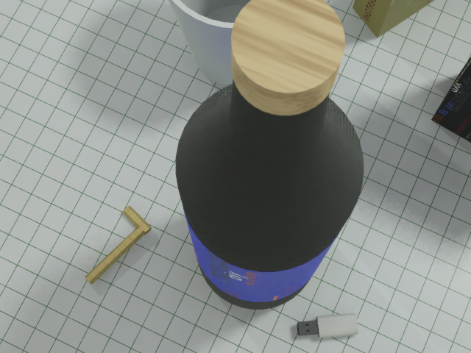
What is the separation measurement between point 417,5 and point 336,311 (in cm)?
21.0

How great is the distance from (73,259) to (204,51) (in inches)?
6.06

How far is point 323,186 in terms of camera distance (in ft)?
0.94

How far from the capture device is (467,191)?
50.9 cm

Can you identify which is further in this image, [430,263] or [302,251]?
[430,263]

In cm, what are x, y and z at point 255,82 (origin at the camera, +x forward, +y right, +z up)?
(20.6, 0.5, 2.4)

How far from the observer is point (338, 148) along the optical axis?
11.32 inches

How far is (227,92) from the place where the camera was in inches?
11.77

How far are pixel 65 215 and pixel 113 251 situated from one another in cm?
4.1

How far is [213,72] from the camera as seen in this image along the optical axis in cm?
50.8

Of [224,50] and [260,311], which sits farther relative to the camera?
[260,311]

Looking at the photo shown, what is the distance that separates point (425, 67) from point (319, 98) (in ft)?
1.10

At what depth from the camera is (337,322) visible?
47.6 cm

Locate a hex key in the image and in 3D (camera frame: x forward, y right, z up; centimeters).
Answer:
(122, 245), at (49.3, -7.0, -4.3)

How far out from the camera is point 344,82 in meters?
0.53

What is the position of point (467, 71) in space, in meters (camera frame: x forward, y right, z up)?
(0.443, 0.129, 0.058)

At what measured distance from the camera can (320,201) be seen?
29.1 cm

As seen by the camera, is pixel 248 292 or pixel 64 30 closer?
pixel 248 292
